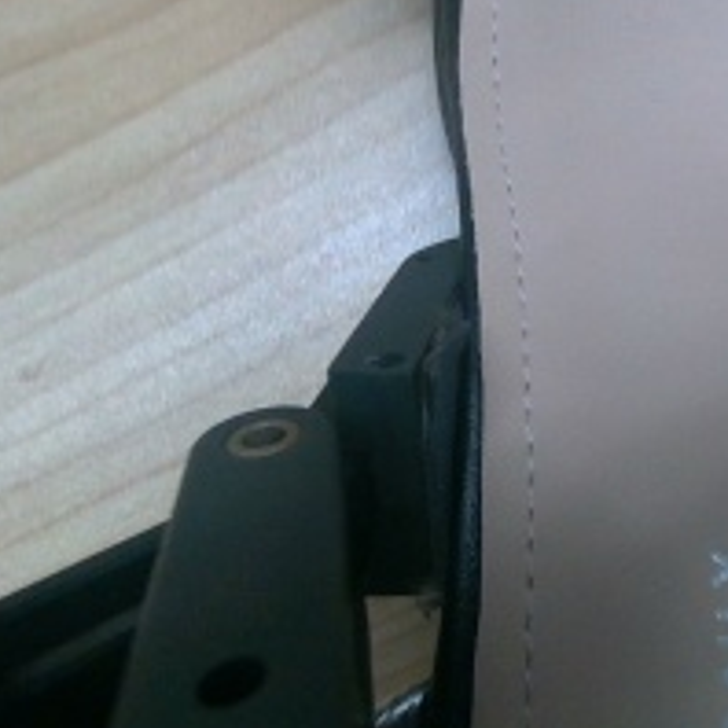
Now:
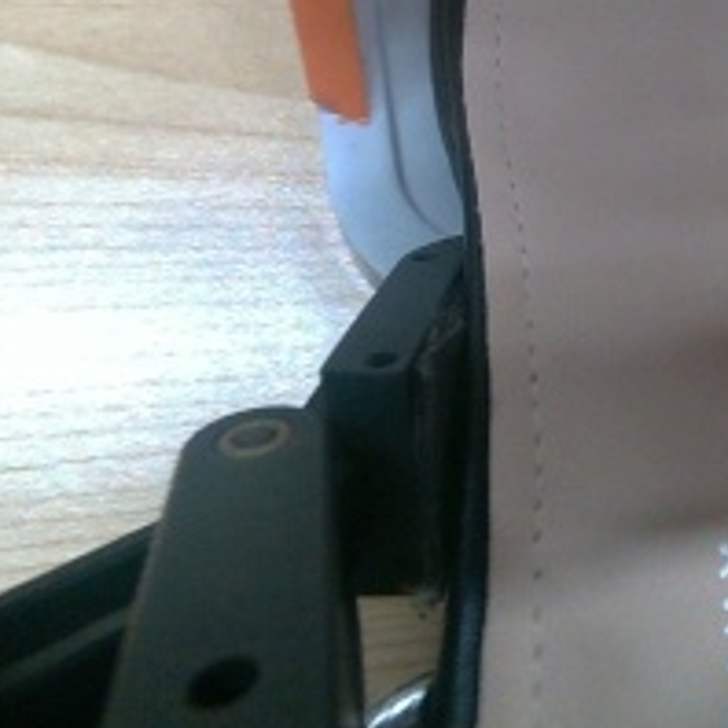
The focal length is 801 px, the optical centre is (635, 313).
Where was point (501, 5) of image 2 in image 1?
moved
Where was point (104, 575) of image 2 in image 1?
on the gripper
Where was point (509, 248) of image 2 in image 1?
moved
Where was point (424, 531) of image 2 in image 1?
on the gripper
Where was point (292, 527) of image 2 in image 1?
on the gripper
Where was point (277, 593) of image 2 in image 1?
on the gripper
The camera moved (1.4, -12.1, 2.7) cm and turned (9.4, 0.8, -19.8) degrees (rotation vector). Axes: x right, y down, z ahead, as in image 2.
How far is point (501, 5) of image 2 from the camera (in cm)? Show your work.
Match in image 1: it moved, so can't triangulate
Depth by eye ≈ 9.1 cm
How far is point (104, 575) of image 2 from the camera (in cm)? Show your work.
Match in image 1: it moves with the camera, so can't triangulate
Depth by eye ≈ 6.7 cm
